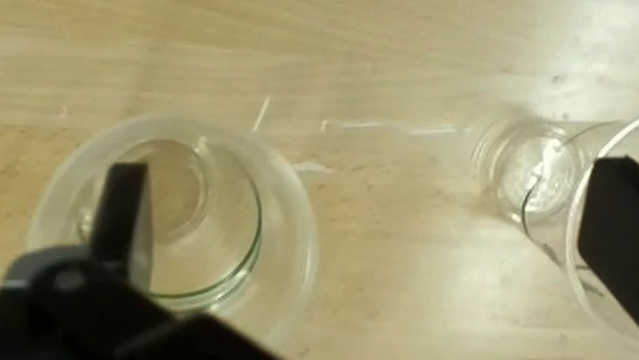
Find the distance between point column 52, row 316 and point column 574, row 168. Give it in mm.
341 mm.
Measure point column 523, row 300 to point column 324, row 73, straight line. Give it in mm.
152 mm.
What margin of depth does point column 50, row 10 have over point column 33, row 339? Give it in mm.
235 mm.
